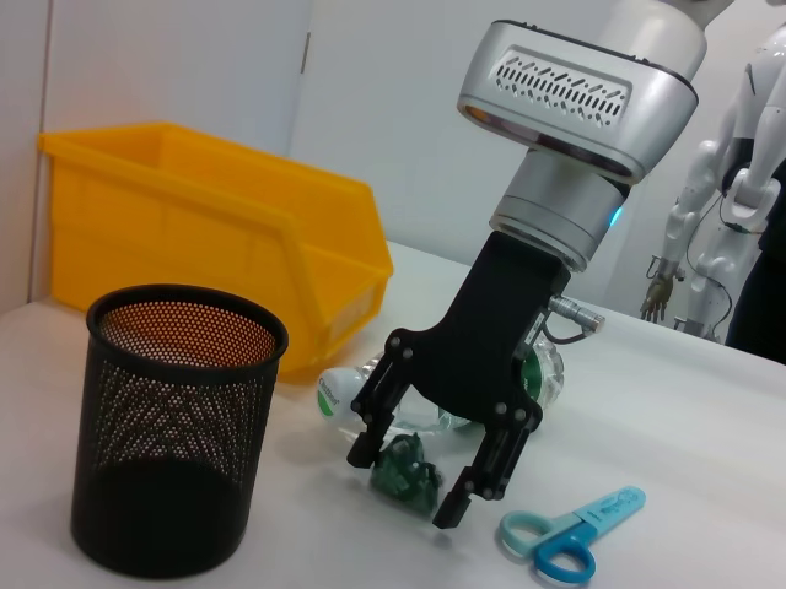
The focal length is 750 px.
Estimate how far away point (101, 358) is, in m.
0.292
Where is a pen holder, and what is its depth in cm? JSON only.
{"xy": [173, 430], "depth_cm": 29.8}
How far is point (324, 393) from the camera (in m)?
0.434
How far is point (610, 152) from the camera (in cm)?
32.1
